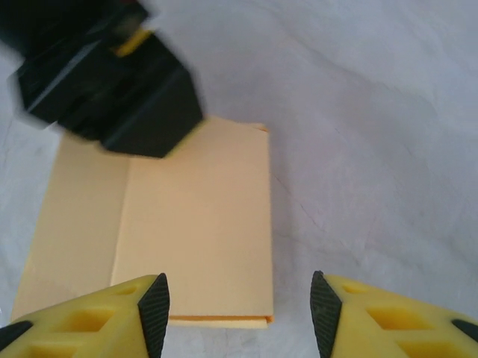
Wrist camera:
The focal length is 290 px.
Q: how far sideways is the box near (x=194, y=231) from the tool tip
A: left 2.7 centimeters
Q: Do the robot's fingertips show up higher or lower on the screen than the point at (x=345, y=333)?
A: higher
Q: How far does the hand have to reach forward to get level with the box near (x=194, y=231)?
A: ~8.1 centimeters
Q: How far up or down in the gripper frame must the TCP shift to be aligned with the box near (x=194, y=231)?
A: down 3.7 centimeters
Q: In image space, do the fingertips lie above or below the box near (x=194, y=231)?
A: below
